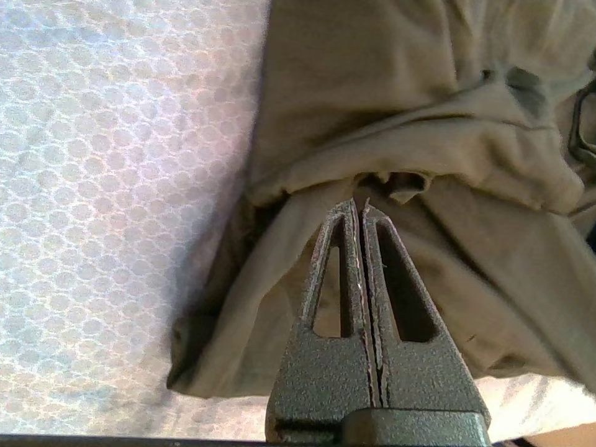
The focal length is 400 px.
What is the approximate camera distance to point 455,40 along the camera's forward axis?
212 mm

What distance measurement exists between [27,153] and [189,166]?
2.24 inches

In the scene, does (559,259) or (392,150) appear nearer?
(392,150)

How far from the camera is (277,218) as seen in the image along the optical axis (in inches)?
7.24

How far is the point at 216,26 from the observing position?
0.167 meters

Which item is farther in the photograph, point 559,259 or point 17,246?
point 559,259

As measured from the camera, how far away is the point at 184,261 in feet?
0.611

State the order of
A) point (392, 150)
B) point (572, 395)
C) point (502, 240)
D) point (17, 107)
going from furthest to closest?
1. point (572, 395)
2. point (502, 240)
3. point (392, 150)
4. point (17, 107)

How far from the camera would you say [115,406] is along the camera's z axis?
0.190 metres

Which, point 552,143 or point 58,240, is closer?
point 58,240

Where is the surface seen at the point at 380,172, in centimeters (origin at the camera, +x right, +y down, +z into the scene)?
(3.9, -2.5, 19.4)

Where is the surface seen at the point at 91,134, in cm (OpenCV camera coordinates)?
(-7.6, -3.3, 15.3)

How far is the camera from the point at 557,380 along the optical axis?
412 mm

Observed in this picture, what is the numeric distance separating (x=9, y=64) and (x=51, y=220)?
0.174 ft

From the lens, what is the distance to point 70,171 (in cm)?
15.3

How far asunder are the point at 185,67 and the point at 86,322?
0.111 metres

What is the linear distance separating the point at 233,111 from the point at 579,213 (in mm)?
293

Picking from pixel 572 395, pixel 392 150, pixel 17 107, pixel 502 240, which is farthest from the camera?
pixel 572 395

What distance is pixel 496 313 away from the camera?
0.811 feet

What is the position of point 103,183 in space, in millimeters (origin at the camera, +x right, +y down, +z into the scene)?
(-75, -15, 160)

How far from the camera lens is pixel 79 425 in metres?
0.184

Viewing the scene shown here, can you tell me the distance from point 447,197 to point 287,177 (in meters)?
0.099

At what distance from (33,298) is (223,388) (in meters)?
0.087
